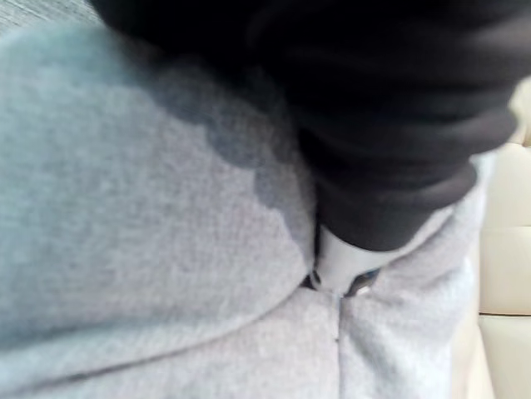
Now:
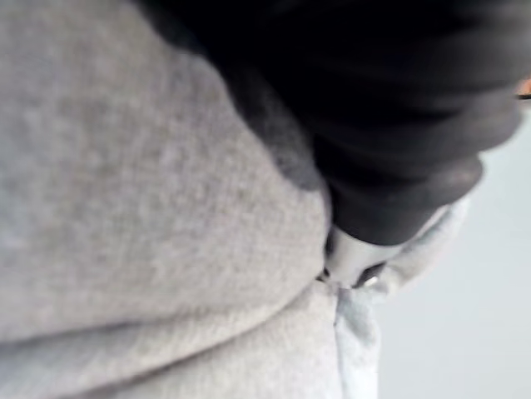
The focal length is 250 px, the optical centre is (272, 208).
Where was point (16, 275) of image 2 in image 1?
out of view
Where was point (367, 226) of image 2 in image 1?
on the gripper
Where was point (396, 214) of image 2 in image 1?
on the gripper
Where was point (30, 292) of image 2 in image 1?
out of view
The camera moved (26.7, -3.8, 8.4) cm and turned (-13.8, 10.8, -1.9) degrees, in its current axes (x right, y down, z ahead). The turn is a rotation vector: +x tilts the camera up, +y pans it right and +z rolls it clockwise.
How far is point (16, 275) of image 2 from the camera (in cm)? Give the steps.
Match in image 1: out of view, so can't triangulate
Depth ~ 4.5 cm
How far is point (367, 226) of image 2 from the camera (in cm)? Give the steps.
Match in image 1: it moves with the camera, so can't triangulate
Depth ~ 6.5 cm
